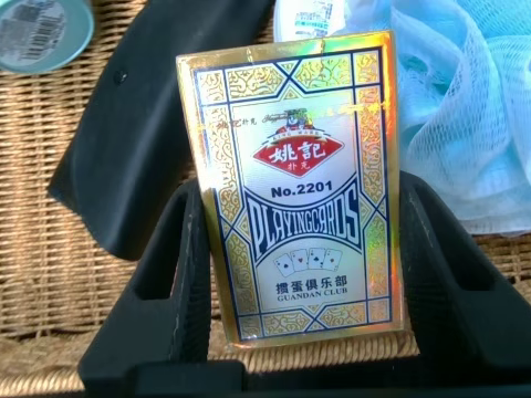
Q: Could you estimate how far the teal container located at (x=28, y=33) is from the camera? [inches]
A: ~7.1 in
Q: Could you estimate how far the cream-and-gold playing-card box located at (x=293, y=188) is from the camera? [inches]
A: ~3.9 in
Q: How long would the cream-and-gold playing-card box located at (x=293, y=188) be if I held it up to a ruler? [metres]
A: ~0.090 m
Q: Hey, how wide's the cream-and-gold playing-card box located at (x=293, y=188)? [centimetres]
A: ~5.5 cm
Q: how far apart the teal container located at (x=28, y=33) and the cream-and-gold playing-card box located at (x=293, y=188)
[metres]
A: ~0.174 m
